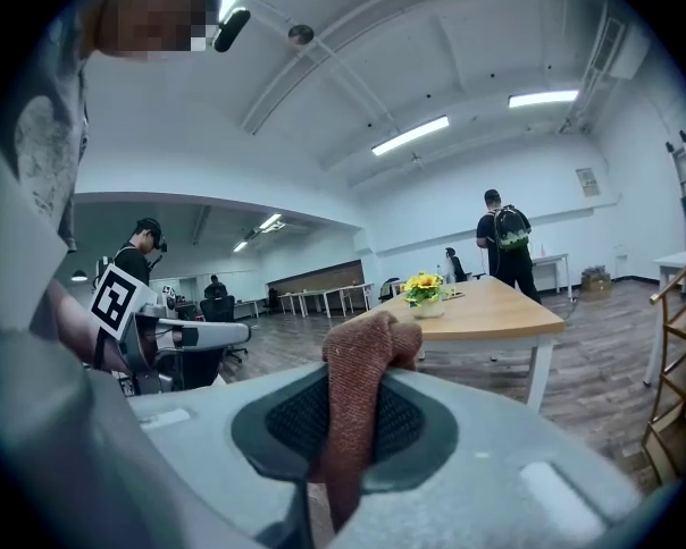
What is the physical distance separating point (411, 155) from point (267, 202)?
9.469ft

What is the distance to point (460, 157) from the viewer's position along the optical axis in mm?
2659

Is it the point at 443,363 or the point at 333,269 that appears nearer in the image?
the point at 443,363

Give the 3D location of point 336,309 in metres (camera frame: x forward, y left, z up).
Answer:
(5.108, 0.191, -1.049)

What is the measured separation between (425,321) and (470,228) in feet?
10.881

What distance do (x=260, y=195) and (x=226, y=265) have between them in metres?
4.666

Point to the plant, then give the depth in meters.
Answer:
[426,290], 0.587 meters

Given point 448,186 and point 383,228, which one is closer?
point 448,186

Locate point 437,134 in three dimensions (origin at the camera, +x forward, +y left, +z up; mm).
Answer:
(2407, -1740, 2640)

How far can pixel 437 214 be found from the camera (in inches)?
125.20

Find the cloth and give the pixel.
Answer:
(365, 359)

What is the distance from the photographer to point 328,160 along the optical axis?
10.094 ft

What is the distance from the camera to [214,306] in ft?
6.914

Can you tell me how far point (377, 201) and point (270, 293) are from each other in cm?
478.5

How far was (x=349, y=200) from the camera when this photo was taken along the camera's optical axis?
375.8cm

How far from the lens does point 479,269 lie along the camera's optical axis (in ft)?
9.334

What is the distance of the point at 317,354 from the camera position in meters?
2.209

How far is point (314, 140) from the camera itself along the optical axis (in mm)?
2568

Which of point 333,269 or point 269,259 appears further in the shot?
point 269,259
